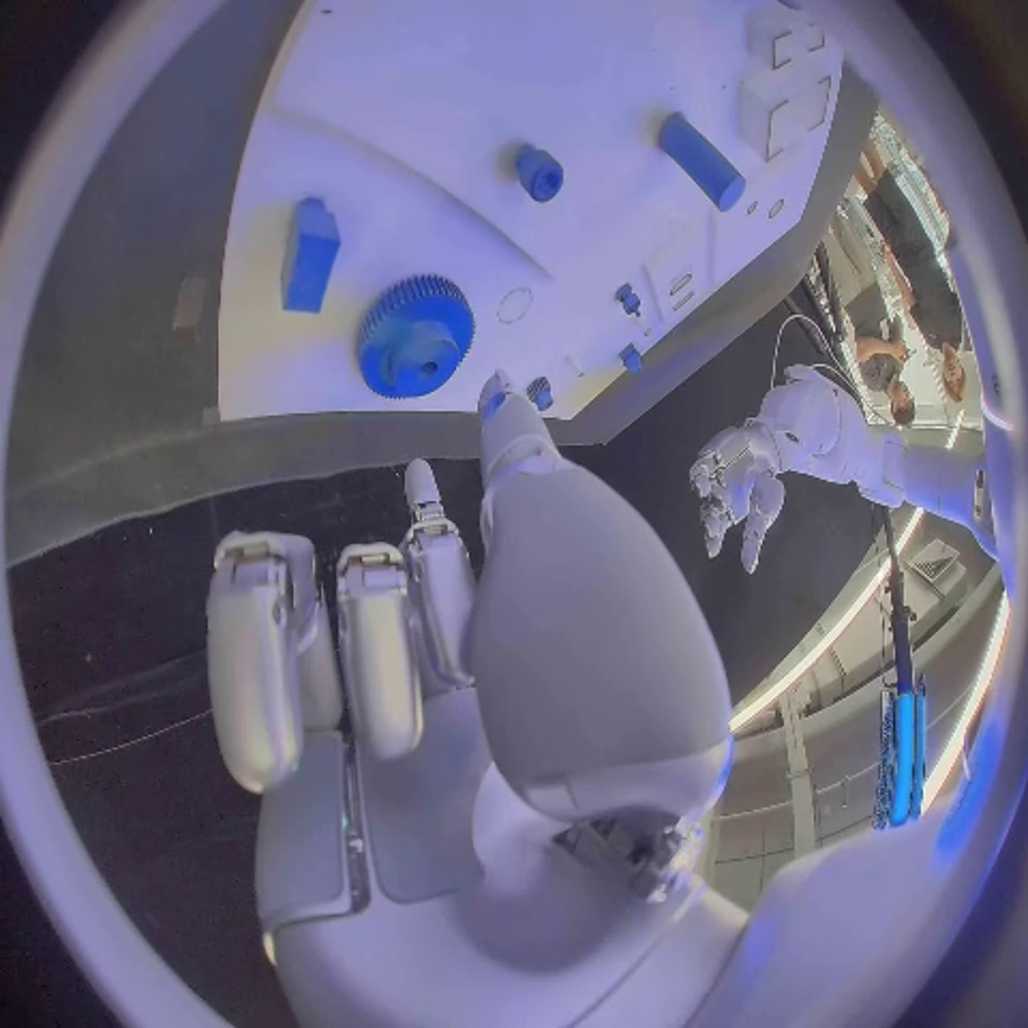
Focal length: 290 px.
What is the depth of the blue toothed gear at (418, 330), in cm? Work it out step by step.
Real size ≈ 5.6 cm
Endpoints: (377, 392), (450, 282)
Size in pixels = √((450 − 377)² + (392 − 282)²) = 132 px
Distance = focal length × real size / size in pixels = 290 × 5.6 / 132 = 12.3 cm
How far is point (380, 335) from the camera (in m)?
0.11
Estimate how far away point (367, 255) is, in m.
0.09
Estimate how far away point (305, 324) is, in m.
0.09
